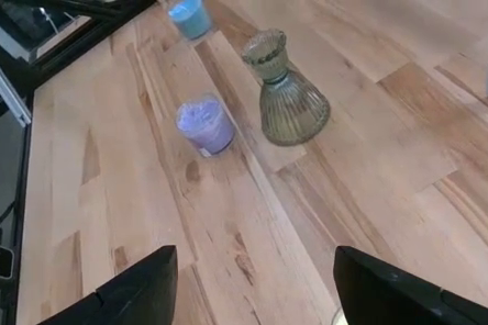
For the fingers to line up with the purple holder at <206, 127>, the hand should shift 0.035 m to the left.
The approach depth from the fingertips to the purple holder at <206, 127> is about 0.258 m.
